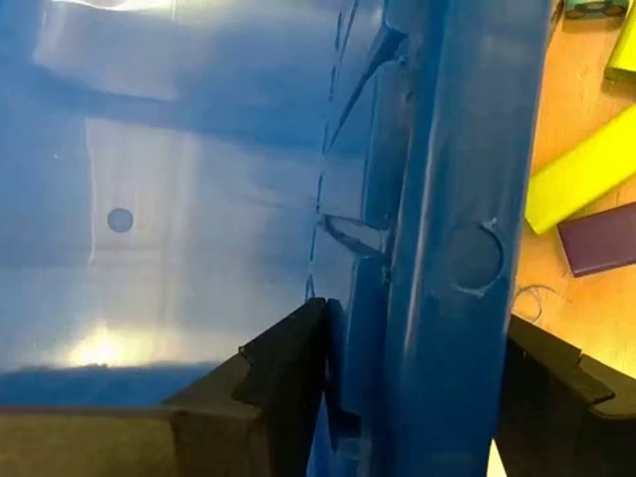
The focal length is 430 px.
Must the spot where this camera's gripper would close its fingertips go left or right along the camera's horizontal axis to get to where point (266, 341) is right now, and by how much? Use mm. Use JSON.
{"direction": "left", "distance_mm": 31}

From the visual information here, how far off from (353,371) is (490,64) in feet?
0.17

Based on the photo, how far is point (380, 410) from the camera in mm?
67

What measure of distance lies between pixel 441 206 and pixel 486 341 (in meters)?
0.02

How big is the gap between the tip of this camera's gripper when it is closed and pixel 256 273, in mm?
72

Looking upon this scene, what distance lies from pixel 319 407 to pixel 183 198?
11.4cm

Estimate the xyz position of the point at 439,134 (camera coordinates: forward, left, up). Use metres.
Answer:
(0.061, -0.018, 0.015)

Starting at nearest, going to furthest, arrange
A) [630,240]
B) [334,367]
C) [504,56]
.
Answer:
1. [504,56]
2. [334,367]
3. [630,240]

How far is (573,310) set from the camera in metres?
0.17

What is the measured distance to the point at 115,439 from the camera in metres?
0.04

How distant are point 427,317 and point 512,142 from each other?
0.03 meters

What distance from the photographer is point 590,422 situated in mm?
53

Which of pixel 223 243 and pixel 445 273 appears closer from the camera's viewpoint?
pixel 445 273

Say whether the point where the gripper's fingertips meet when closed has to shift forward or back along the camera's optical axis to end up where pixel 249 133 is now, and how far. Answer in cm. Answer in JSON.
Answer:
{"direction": "forward", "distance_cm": 5.9}

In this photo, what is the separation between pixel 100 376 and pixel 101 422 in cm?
14.4

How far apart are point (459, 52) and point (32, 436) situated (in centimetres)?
6.5

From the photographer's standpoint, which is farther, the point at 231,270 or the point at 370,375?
the point at 231,270

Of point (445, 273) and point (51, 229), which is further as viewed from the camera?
point (51, 229)

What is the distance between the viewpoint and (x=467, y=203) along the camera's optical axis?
6.1 centimetres

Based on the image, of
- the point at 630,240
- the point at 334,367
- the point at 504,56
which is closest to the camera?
the point at 504,56

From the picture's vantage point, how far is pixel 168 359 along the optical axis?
161 mm

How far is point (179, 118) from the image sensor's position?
0.548 feet

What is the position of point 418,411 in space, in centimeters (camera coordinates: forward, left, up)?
(6.2, -1.5, -2.6)

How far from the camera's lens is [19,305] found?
164 millimetres

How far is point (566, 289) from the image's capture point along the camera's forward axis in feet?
0.56

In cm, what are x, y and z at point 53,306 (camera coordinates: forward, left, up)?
(16.4, 9.5, -2.5)

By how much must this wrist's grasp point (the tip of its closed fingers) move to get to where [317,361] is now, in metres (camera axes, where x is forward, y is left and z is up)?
(-0.036, 0.022, -0.001)
